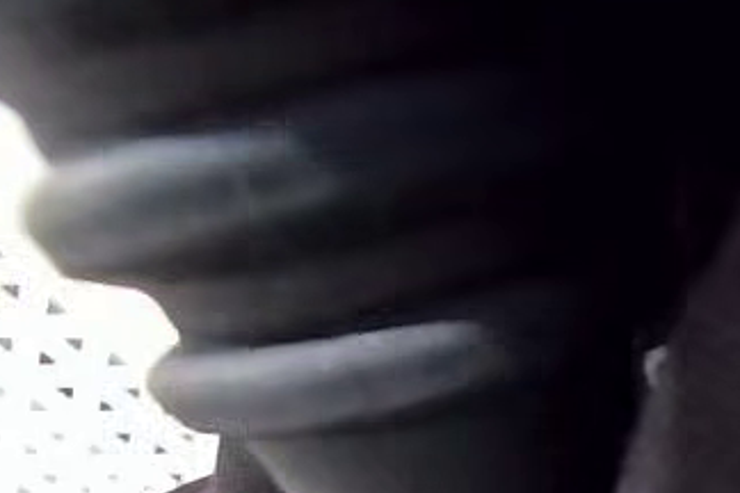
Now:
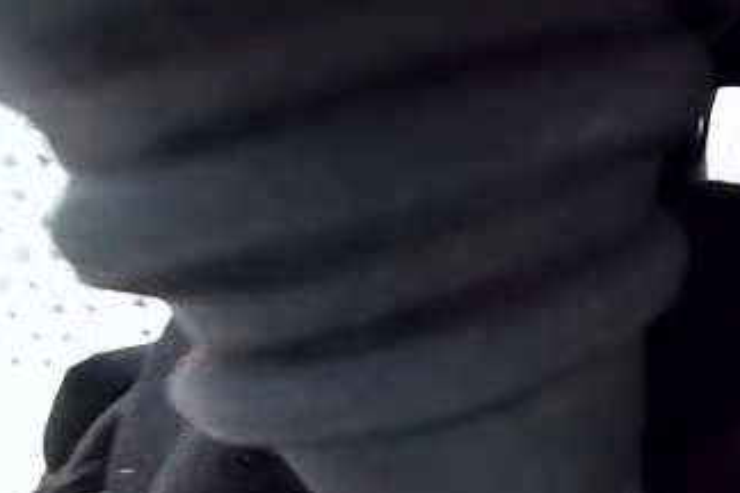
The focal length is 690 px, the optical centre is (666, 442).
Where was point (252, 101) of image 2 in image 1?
on the gripper
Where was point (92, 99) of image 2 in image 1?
on the gripper
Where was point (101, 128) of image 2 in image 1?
on the gripper
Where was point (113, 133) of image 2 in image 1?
on the gripper
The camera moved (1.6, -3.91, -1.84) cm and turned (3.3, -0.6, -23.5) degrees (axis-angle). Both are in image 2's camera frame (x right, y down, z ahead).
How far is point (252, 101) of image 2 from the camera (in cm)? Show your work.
Same point in image 1: it moves with the camera, so can't triangulate
Depth by eye ≈ 4.8 cm
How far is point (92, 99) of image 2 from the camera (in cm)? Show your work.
Same point in image 1: it moves with the camera, so can't triangulate
Depth by eye ≈ 4.7 cm
